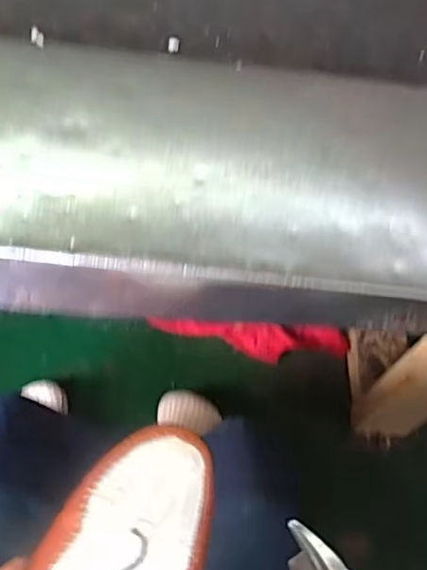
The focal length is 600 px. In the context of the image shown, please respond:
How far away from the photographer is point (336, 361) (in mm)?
1124

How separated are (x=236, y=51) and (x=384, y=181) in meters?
0.23

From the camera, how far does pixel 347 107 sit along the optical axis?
0.54 metres

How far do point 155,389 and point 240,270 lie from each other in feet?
2.44

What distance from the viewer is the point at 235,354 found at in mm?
1151

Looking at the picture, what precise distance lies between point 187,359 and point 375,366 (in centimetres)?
34.4

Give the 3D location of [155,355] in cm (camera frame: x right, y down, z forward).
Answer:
(-11.3, 13.4, 114.1)

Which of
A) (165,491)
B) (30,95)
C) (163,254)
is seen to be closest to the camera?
(165,491)

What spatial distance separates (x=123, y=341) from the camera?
3.700ft

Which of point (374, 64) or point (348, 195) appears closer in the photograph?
point (348, 195)

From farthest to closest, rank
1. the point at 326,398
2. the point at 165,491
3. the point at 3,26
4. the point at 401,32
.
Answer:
the point at 326,398 → the point at 401,32 → the point at 3,26 → the point at 165,491

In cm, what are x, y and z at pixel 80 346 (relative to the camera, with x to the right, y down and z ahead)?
(-25.7, 11.8, 112.5)

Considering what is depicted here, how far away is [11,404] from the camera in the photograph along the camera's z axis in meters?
0.59

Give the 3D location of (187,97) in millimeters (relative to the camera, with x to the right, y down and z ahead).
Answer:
(-23, -162, 517)

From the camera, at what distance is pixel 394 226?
0.48 meters

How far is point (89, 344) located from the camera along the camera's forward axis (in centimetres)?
112.5

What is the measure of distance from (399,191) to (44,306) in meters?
0.29

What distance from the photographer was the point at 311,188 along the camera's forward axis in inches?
19.17

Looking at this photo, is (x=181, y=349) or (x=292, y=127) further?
(x=181, y=349)

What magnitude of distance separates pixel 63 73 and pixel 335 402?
0.80 meters

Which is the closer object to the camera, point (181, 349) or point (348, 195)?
point (348, 195)

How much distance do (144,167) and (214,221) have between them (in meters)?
0.07

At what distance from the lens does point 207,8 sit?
2.094 feet
